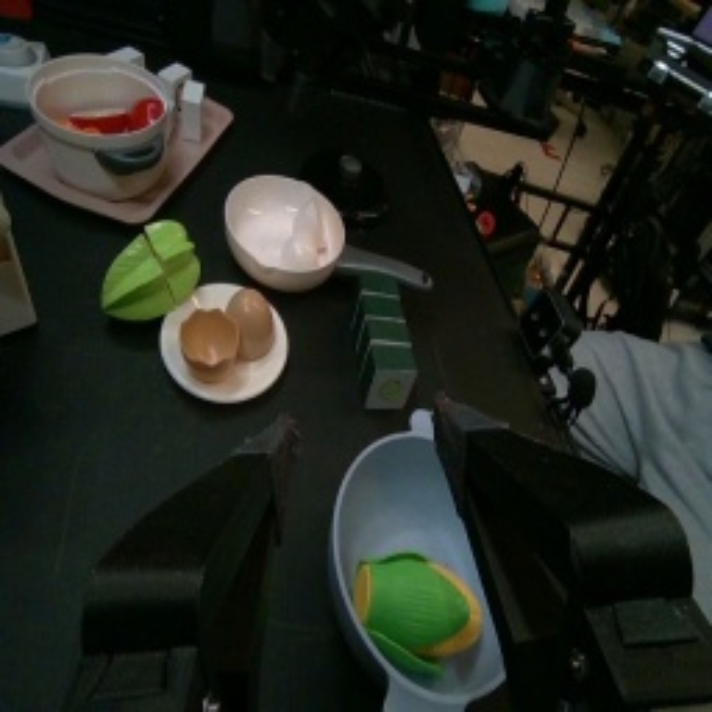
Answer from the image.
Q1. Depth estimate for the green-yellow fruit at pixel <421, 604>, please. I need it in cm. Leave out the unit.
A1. 25.3

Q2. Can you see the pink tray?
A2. yes

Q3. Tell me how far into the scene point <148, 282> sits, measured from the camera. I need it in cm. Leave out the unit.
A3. 34.1

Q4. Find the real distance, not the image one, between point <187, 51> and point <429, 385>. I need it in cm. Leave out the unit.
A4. 52.4

